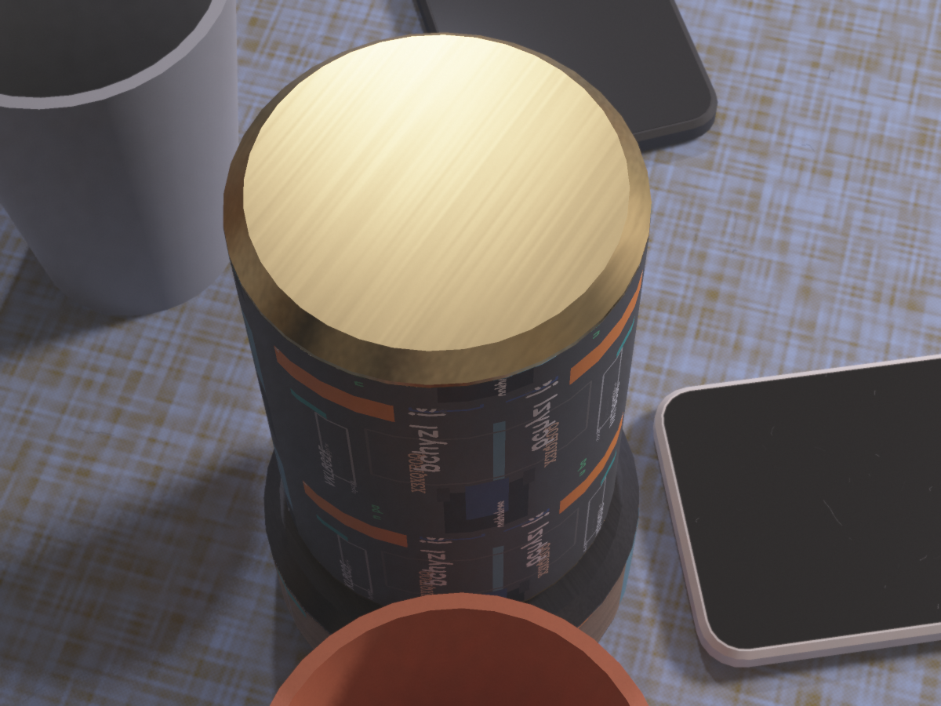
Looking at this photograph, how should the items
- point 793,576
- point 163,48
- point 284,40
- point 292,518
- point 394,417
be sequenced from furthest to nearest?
point 284,40
point 163,48
point 793,576
point 292,518
point 394,417

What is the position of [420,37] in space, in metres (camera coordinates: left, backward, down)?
(0.009, -0.314, -0.057)

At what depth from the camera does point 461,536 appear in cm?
33.4

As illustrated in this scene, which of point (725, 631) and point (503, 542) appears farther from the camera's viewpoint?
point (725, 631)

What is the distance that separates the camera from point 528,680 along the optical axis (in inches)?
12.99

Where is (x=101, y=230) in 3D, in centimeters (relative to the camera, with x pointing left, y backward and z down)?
(8.7, -41.2, -2.9)

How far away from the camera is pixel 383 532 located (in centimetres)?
33.7

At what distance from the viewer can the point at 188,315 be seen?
45.5 cm

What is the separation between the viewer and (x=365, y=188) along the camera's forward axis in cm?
29.7

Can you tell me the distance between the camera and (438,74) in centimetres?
31.0

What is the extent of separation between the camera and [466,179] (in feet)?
0.977

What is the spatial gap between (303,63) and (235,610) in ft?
0.546

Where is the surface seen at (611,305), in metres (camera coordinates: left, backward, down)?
(-0.023, -0.289, -0.008)

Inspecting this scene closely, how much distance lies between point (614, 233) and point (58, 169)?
0.491 ft

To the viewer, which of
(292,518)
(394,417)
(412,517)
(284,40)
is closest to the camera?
(394,417)

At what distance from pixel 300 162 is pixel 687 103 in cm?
20.2

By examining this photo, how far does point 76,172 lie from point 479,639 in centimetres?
14.4

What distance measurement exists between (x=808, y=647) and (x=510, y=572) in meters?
0.086

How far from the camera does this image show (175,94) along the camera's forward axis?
377mm

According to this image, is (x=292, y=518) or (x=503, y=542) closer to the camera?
(x=503, y=542)

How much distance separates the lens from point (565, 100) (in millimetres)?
306

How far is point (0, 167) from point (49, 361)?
72mm

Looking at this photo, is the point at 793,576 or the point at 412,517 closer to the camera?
the point at 412,517
